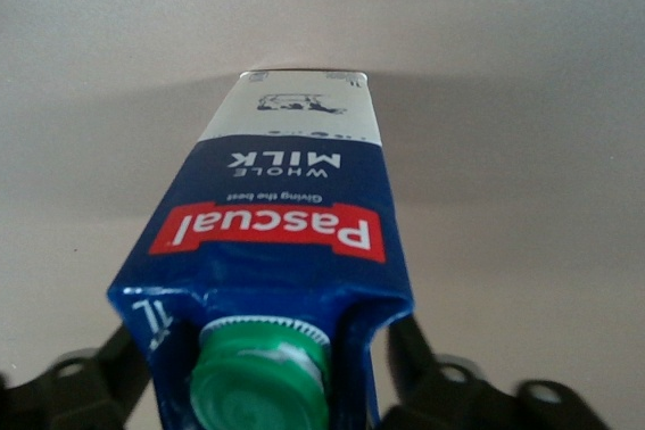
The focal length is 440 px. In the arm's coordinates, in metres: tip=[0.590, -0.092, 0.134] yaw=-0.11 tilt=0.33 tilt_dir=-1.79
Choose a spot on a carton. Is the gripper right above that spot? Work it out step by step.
Carton: at (287, 220)
Where the gripper would land: (293, 178)
Gap right in the picture: about 0.009 m
Gap up in the picture: about 0.066 m, after correcting for the viewing angle (in raw pixels, the point is below the landing spot)
Picture right, in the arm's axes = (cos(yaw), sin(yaw)) = (cos(-0.11), sin(-0.11)) = (0.994, -0.110)
Picture up, in the arm's axes = (-sin(yaw), cos(yaw)) = (0.110, 0.994)
Move = gap right * picture right + gap up * picture up = 0.009 * (0.994, -0.110) + 0.066 * (0.110, 0.994) = (0.016, 0.065) m
Target = tip + move = (0.590, -0.092) + (0.016, 0.065) = (0.606, -0.027) m
Length of the move = sqrt(0.016^2 + 0.065^2) = 0.067 m
Lined up (within 0.02 m)? 0.067 >= 0.02, so no
